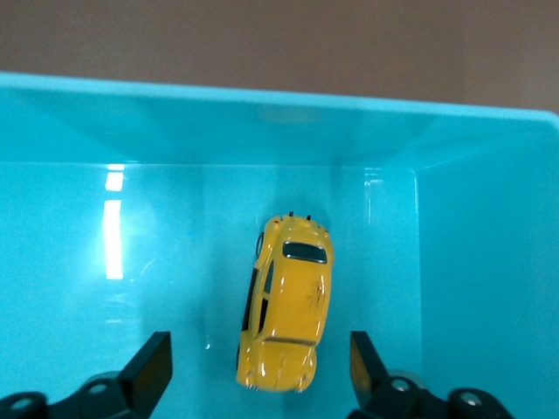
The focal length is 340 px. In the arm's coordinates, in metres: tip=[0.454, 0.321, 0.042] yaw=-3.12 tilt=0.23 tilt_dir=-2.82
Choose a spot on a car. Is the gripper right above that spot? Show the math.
Car: at (288, 305)
Spot straight below the gripper: (254, 324)
Gap right in the image ~ 0.017 m
Gap up in the image ~ 0.013 m
Image right, in the arm's axes = (cos(yaw), sin(yaw)) = (cos(-3.12), sin(-3.12)) = (-1.000, -0.022)
Image up, in the arm's axes = (-sin(yaw), cos(yaw)) = (0.022, -1.000)
Move = gap right * image right + gap up * image up = 0.017 * (-1.000, -0.022) + 0.013 * (0.022, -1.000) = (-0.017, -0.013) m
Target = tip + move = (0.454, 0.321) + (-0.017, -0.013) = (0.437, 0.308) m
Length of the move = sqrt((-0.017)**2 + (-0.013)**2) = 0.021 m
Lined up (within 0.02 m)? 0.021 >= 0.02, so no
